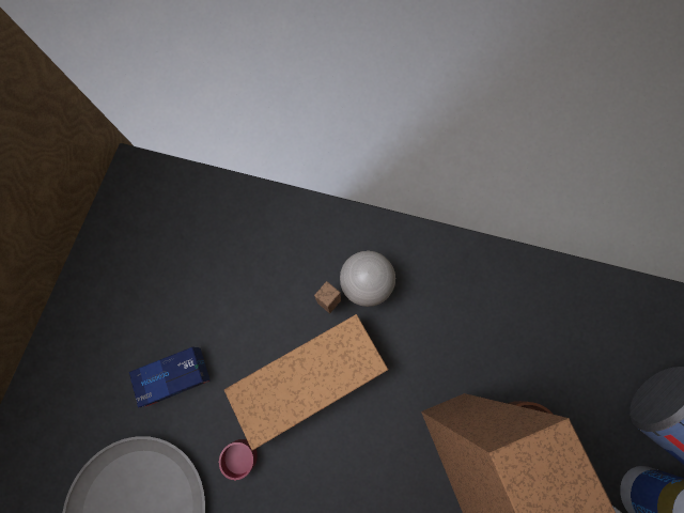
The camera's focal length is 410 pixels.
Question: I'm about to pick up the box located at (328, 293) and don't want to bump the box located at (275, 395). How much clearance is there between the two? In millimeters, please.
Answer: 17

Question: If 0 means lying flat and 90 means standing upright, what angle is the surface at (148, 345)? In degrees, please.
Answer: 0

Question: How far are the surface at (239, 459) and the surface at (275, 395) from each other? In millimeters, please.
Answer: 77

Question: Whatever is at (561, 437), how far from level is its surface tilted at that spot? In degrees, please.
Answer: 0

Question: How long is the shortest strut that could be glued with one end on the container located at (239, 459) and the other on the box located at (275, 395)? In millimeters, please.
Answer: 6

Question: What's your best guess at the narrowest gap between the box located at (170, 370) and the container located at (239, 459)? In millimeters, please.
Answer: 63

